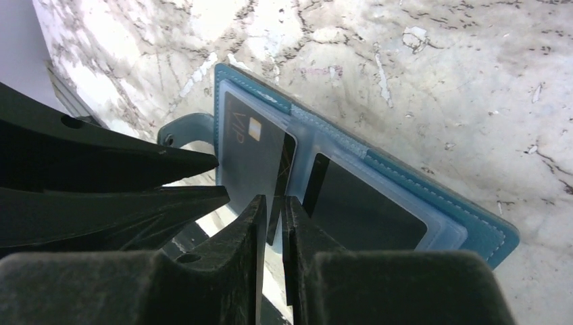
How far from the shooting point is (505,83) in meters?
0.083

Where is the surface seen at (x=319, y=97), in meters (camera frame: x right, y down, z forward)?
(0.014, -0.030, 0.131)

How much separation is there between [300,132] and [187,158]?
7.4 centimetres

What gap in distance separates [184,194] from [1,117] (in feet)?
0.260

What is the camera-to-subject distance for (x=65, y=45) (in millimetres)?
400

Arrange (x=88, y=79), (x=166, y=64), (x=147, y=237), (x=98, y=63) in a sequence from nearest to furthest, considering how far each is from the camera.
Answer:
(x=147, y=237) → (x=166, y=64) → (x=98, y=63) → (x=88, y=79)

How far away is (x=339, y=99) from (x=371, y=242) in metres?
0.063

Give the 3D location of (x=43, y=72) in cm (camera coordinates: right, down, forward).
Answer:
(-45.7, -17.2, 53.9)

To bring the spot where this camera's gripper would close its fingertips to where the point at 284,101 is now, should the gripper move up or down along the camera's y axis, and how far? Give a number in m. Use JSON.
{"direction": "up", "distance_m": 0.049}

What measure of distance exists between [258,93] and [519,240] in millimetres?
124

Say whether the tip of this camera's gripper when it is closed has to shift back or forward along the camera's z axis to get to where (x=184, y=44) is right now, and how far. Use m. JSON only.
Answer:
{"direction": "forward", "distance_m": 0.042}

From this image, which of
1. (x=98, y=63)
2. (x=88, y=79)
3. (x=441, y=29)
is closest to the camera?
(x=441, y=29)

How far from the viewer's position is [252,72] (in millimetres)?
155

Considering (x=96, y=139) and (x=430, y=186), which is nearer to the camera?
(x=430, y=186)

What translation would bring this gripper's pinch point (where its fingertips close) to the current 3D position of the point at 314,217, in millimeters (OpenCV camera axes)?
(20, 8, -2)

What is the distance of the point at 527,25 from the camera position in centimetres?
7.6

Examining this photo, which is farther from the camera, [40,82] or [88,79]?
[40,82]

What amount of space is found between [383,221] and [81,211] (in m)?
0.123

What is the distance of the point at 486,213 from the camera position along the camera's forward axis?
0.320 ft

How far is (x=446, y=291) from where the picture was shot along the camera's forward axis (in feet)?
0.102

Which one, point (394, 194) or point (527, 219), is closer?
point (527, 219)

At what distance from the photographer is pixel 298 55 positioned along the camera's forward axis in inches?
5.14

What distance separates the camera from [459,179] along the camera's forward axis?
10.1 centimetres

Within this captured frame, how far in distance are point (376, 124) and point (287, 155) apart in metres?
0.049

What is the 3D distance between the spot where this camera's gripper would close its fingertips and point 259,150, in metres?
0.030

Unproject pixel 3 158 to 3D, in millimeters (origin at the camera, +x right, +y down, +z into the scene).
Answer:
(-120, -3, 122)

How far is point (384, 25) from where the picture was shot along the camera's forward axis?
0.330 feet
